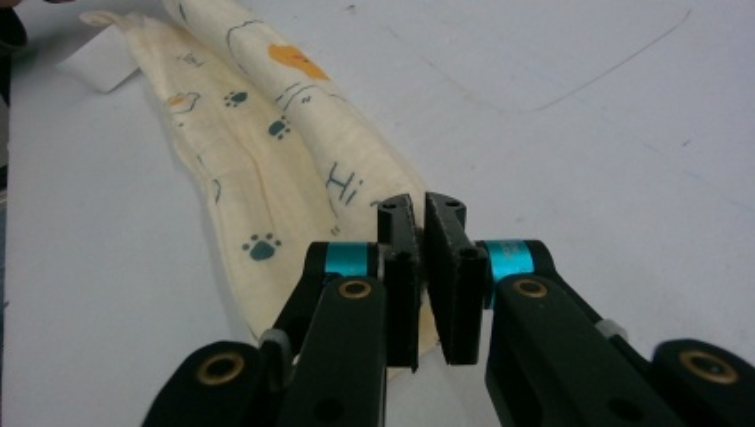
Operator: The camera defines the axes x forward, y right, z up. What's the position of the white tag relative to it in cm?
Robot: [27.4, -19.7, 10.6]
